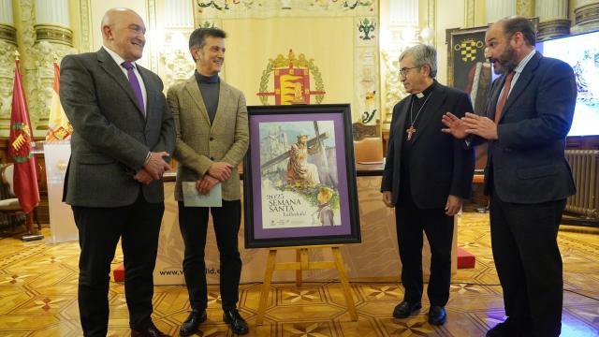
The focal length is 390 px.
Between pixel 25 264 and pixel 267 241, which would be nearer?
pixel 267 241

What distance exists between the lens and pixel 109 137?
5.67ft

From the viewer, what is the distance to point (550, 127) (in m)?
1.65

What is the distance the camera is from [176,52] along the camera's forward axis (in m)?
6.30

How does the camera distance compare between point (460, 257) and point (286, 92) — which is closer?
point (460, 257)

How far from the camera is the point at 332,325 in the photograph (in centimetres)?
234

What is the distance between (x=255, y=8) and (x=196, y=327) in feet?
11.0

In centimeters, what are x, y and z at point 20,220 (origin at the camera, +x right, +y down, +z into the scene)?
(-408, 76, 570)

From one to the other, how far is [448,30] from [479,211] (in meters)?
2.78

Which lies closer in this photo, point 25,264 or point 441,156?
point 441,156

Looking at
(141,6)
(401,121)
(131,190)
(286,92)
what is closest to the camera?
(131,190)

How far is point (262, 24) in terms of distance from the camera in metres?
4.30

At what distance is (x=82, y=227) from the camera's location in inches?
71.6

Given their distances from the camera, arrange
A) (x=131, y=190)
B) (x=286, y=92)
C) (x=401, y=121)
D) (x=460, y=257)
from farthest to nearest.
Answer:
(x=286, y=92)
(x=460, y=257)
(x=401, y=121)
(x=131, y=190)

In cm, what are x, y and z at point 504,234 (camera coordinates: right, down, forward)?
(103, 33, 195)

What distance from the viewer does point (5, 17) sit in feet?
18.1

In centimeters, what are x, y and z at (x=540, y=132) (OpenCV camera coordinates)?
(103, -15, 166)

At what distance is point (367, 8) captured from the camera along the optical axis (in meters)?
4.21

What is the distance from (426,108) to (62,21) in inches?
229

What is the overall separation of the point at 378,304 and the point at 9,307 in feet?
8.42

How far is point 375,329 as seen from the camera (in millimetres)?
2277

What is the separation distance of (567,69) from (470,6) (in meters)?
5.38

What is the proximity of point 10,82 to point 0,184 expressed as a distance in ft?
4.82
